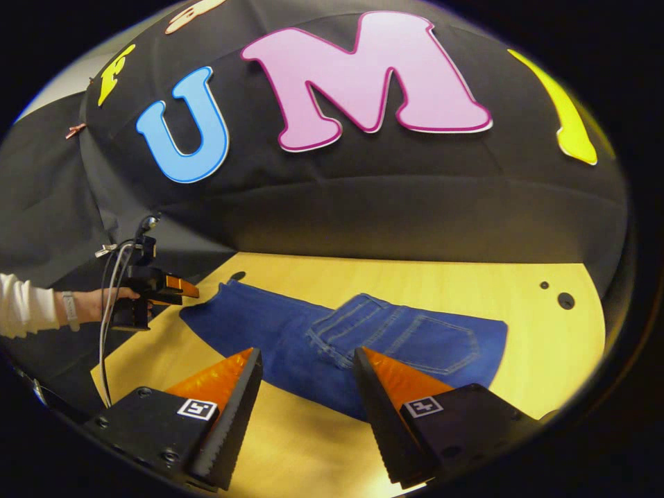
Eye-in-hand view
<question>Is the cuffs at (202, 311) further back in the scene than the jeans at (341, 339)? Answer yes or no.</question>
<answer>Yes</answer>
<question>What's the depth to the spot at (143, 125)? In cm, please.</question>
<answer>34.8cm</answer>
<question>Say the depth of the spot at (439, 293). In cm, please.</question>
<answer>41.9cm</answer>
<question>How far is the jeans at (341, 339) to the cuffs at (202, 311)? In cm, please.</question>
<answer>35.4cm</answer>
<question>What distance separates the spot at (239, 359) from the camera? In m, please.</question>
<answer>0.121m</answer>
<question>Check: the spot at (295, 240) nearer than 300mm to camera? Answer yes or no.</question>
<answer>No</answer>
